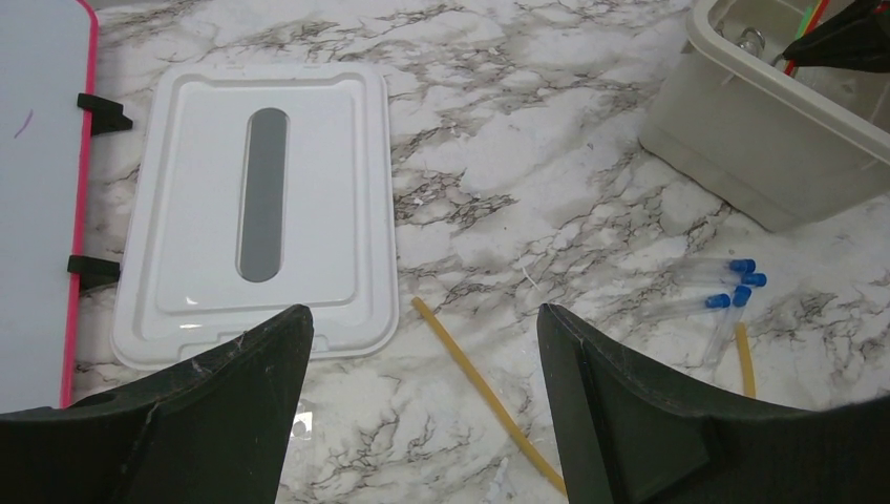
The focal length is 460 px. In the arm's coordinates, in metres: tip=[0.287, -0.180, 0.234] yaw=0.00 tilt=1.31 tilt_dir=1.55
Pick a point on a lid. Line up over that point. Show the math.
Lid: pixel (263, 231)
Going straight down, the gripper lands at: (410, 402)
Gap right in the image ~ -0.124 m
Gap up in the image ~ 0.131 m
Image right, in the arm's axes = (cos(yaw), sin(yaw)) = (cos(0.00), sin(0.00)) = (1.000, 0.000)
Image up, in the arm's axes = (-sin(yaw), cos(yaw)) = (0.000, 1.000)
Move = gap right * image right + gap up * image up = -0.124 * (1.000, 0.000) + 0.131 * (0.000, 1.000) = (-0.124, 0.131) m
New position = tip + move = (0.287, -0.180) + (-0.124, 0.131) = (0.163, -0.049) m
Distance to move = sqrt((-0.124)**2 + 0.131**2) = 0.180 m
Lined up to begin with (within 0.02 m)? 0.180 >= 0.02, so no
